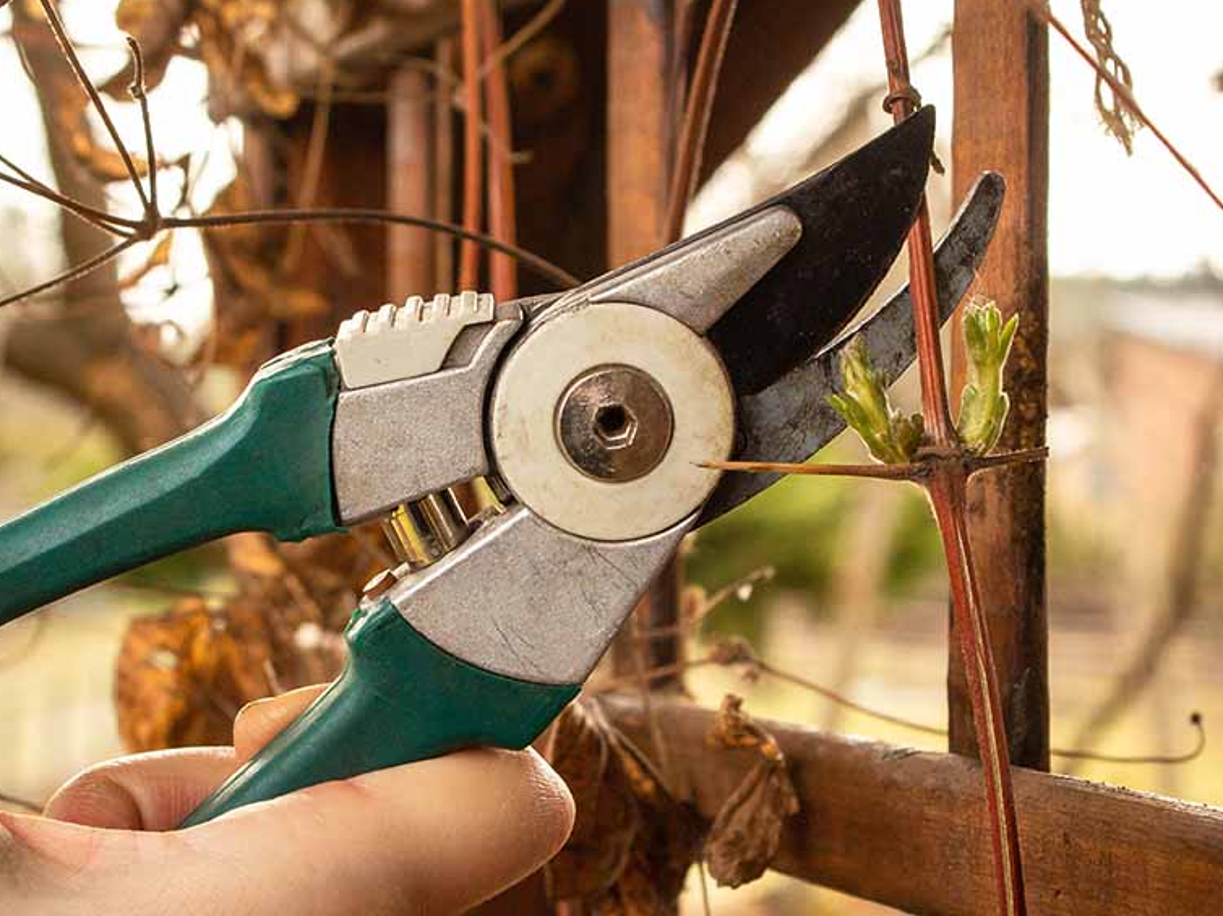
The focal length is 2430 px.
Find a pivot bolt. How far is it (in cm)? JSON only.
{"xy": [615, 423], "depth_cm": 36.0}
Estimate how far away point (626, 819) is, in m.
0.452
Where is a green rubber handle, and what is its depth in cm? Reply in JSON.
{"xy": [120, 529], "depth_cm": 35.4}
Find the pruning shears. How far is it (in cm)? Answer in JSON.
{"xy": [519, 449], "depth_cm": 36.1}
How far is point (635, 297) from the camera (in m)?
0.359
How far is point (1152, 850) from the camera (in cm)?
35.7
